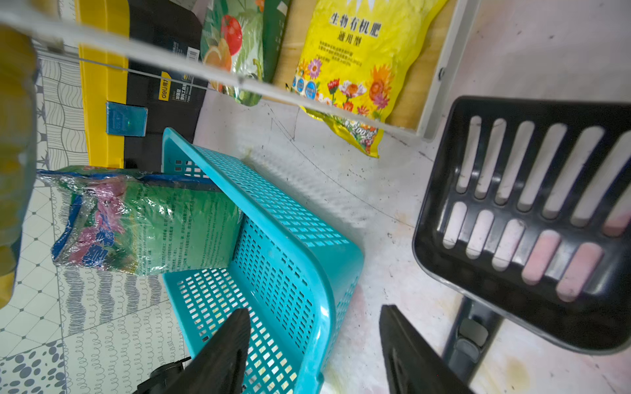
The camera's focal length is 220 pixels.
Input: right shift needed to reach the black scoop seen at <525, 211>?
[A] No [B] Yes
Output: [B]
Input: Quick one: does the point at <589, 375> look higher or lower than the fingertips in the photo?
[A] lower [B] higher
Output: [A]
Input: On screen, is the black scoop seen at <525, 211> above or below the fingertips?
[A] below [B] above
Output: [B]
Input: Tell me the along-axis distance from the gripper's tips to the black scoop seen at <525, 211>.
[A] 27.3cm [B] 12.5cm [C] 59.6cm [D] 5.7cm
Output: [D]
